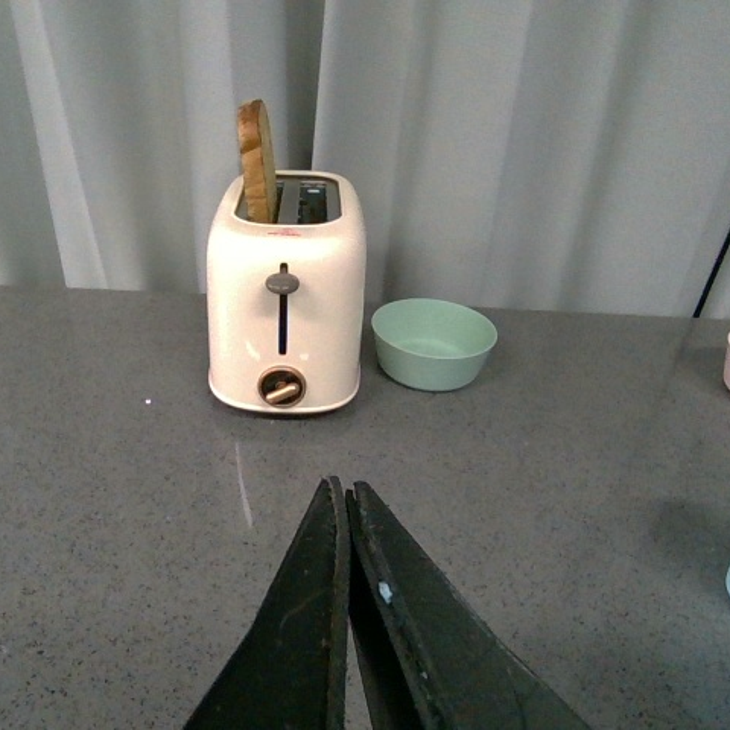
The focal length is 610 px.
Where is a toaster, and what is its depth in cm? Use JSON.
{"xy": [283, 285], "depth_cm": 43.1}
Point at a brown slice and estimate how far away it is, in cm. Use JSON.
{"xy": [253, 120], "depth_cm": 48.5}
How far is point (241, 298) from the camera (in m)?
0.47
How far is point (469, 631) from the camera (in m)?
0.07
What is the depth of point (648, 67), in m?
0.59
